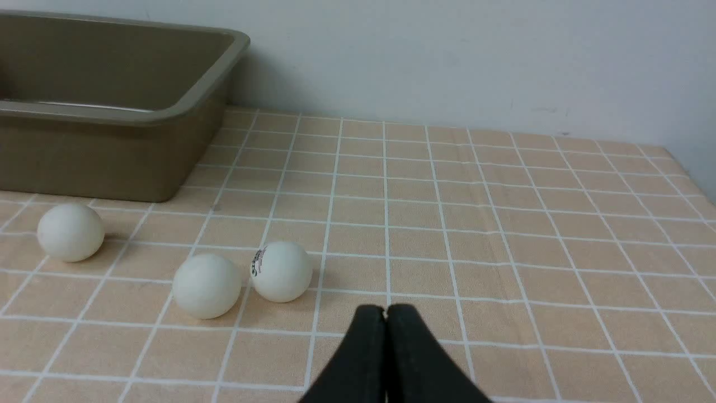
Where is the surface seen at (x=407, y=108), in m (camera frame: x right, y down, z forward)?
(0.044, -0.118, 0.582)

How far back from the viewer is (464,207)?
451 millimetres

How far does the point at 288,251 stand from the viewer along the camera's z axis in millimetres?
323

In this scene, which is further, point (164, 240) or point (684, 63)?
point (684, 63)

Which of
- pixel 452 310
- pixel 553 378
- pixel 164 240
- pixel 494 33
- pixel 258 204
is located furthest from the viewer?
pixel 494 33

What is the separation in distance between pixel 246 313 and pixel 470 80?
0.365 meters

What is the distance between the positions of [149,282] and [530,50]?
1.414 feet

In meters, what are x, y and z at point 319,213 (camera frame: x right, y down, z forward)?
(-0.042, 0.002, 0.426)

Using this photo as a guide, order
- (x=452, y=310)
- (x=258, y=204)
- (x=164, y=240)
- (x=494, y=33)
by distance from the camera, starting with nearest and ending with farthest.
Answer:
(x=452, y=310), (x=164, y=240), (x=258, y=204), (x=494, y=33)

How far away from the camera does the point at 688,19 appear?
0.509 metres

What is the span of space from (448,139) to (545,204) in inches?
5.60

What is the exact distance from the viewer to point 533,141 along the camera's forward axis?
1.883ft

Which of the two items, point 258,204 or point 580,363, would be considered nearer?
point 580,363

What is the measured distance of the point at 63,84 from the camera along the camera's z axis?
543mm

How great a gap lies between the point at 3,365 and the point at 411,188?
0.327 m

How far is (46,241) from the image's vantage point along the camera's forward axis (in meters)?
0.333

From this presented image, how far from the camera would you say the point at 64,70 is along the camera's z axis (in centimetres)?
53.6

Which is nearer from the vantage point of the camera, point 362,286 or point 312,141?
point 362,286

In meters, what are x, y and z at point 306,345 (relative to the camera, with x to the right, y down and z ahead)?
(-0.038, 0.082, 0.310)

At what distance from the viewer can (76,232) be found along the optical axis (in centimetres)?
33.7

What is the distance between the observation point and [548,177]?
50.9cm

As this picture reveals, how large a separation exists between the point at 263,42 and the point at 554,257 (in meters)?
0.369

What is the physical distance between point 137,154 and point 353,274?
182 millimetres
